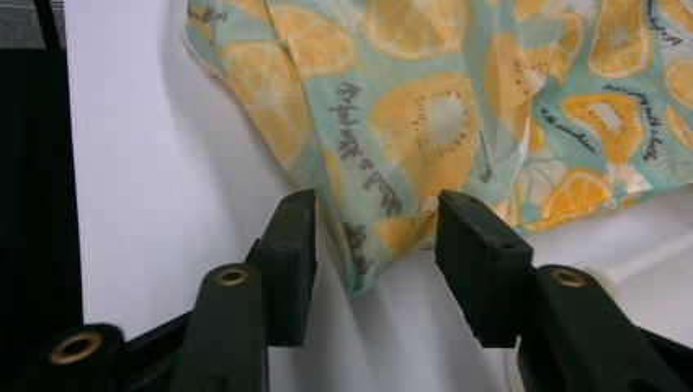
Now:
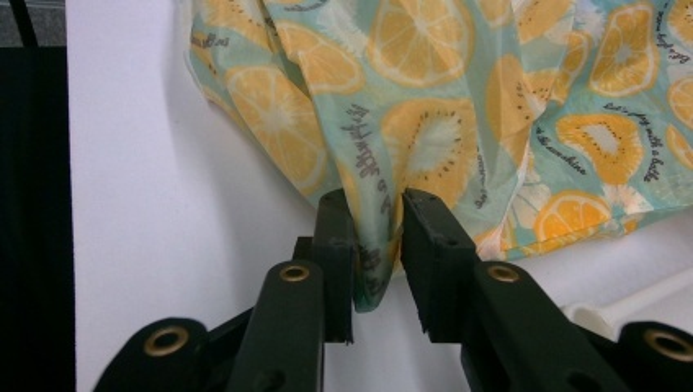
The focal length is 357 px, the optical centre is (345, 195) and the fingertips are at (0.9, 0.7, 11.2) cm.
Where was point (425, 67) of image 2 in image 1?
[421, 41]
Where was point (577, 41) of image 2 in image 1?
[572, 21]
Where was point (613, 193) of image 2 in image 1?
[615, 172]
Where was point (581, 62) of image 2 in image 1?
[577, 43]
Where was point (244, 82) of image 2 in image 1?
[239, 59]
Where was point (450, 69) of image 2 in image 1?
[446, 43]
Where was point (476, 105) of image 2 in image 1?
[474, 80]
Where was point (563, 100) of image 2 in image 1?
[562, 77]
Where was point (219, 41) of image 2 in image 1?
[218, 15]
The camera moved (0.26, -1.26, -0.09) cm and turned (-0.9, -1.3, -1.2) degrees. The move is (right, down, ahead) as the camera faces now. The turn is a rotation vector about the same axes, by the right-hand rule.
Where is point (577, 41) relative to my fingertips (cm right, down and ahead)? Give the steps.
In image 1: (572, 21)
Lens distortion: small
Corrected for the turn = (572, 21) rotated by (0.9, 1.3, 1.2) degrees = (589, 16)
Shift in y = 16 - 41 = -25 px
Pixels from centre = 16 - 195 = -179 px
Depth = (focal length * move down - pixels from centre * move ahead) / shift = (357 * (-1.26) - (-179) * (-0.09)) / (-25) = (-449.82 - 16.11) / (-25) = -465.93 / (-25) = 18.6 cm
Right of the camera = (x - centre x) * depth / focal length = (577 - 345) * 18.6 / 357 = 12.1 cm
Down from the camera = (y - centre y) * depth / focal length = (41 - 195) * 18.6 / 357 = -8.0 cm
From the fingertips = (right, down, depth) - fingertips = (12.1, -8.0, 18.6) - (0.9, 0.7, 11.2) = (11.2, -8.7, 7.4) cm
Would closing now pinch that exact spot? no
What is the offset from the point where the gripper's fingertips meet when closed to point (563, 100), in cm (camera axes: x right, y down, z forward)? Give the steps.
In image 1: (562, 77)
Lens distortion: small
Corrected for the turn = (562, 77) rotated by (0.9, 1.3, 1.2) degrees = (577, 74)
Shift in y = 74 - 100 = -26 px
Pixels from centre = 74 - 195 = -121 px
Depth = (focal length * move down - pixels from centre * move ahead) / shift = (357 * (-1.26) - (-121) * (-0.09)) / (-26) = (-449.82 - 10.89) / (-26) = -460.71 / (-26) = 17.7 cm
Right of the camera = (x - centre x) * depth / focal length = (563 - 345) * 17.7 / 357 = 10.8 cm
Down from the camera = (y - centre y) * depth / focal length = (100 - 195) * 17.7 / 357 = -4.7 cm
From the fingertips = (right, down, depth) - fingertips = (10.8, -4.7, 17.7) - (0.9, 0.7, 11.2) = (9.9, -5.4, 6.5) cm
Would closing now pinch that exact spot? no
